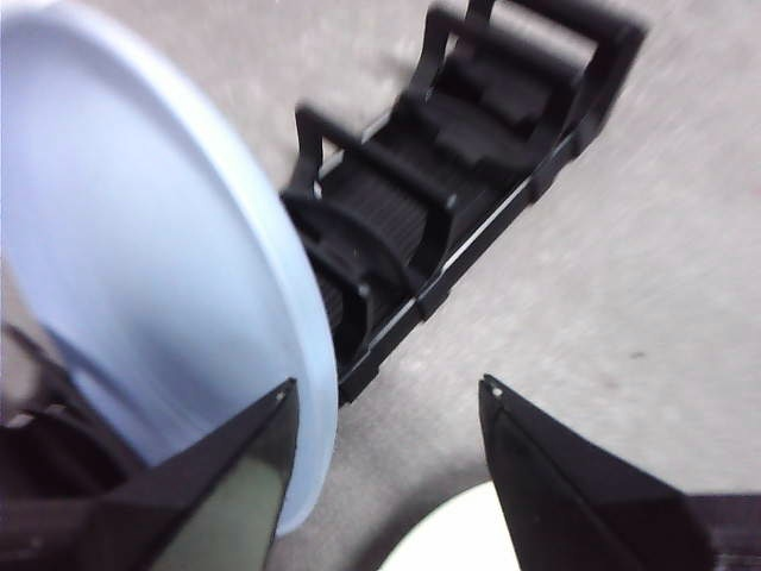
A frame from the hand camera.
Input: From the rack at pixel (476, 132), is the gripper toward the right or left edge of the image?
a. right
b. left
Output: b. left
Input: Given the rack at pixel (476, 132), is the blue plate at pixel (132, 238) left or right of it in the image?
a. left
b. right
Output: a. left
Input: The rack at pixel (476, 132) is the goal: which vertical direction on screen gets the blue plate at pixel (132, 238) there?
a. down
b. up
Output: b. up
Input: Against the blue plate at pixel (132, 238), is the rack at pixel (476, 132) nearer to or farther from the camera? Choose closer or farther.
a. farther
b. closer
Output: a. farther
